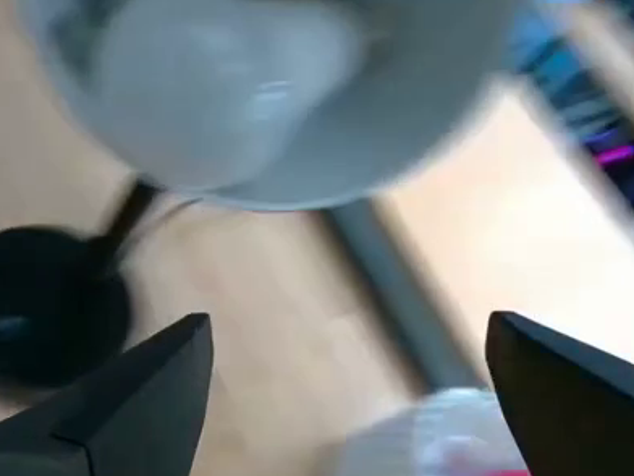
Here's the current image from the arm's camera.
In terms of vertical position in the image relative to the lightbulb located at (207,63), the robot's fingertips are further down.
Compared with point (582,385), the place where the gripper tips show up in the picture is higher.
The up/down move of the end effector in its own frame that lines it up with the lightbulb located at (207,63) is 52 millimetres up.
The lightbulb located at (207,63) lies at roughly 140 millimetres from the camera.
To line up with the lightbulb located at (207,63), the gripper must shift left.
